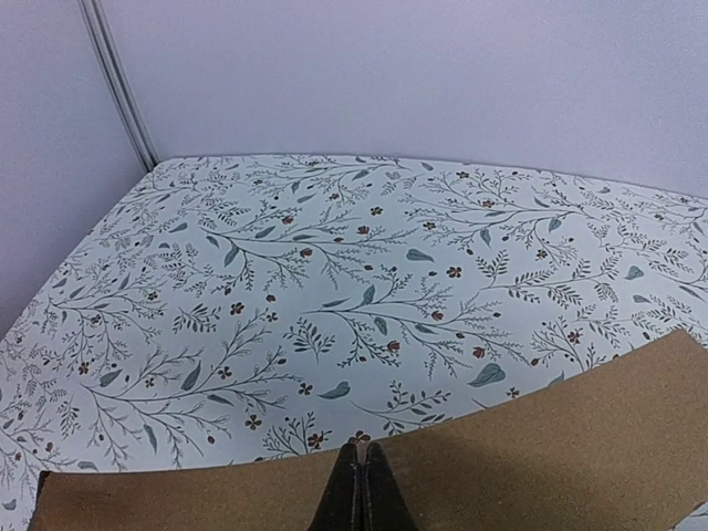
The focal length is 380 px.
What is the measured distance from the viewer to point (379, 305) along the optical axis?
1.221 ft

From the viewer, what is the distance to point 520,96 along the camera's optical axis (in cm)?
44.7

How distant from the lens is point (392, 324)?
1.161 ft

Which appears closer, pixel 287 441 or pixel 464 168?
pixel 287 441

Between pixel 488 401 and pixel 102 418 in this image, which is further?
pixel 102 418

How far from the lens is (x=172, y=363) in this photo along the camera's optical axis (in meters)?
0.35

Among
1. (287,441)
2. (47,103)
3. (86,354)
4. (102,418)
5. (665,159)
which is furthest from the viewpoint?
(47,103)

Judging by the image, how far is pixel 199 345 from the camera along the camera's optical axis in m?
0.36

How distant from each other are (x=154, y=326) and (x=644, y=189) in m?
0.70

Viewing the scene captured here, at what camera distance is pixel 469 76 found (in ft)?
1.49

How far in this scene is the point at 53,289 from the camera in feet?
1.52

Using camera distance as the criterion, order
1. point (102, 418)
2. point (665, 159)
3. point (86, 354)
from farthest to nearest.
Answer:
point (665, 159)
point (86, 354)
point (102, 418)

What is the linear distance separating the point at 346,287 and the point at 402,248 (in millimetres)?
81

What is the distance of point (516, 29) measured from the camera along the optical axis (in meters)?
0.39

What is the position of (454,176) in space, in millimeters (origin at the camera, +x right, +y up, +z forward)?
(141, 125, 520)

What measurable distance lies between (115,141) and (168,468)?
0.66m

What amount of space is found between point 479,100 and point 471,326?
0.32 metres

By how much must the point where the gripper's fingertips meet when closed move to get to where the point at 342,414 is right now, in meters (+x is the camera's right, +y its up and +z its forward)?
(-0.012, -0.072, 0.202)

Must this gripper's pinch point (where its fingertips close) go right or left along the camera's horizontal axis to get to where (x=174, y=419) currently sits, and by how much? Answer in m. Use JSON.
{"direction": "left", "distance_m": 0.170}

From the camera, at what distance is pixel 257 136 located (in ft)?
2.06

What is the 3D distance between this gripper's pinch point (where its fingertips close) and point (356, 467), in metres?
0.02

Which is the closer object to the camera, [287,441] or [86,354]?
[287,441]

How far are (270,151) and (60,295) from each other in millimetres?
432

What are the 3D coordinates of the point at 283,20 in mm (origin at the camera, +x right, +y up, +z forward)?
(-104, 352, 463)

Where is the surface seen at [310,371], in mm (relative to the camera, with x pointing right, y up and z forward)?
(-40, -97, 328)

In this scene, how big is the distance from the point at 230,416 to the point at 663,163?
0.65 m

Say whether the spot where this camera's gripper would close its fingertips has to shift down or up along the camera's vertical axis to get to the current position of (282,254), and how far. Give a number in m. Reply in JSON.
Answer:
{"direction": "up", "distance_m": 0.063}
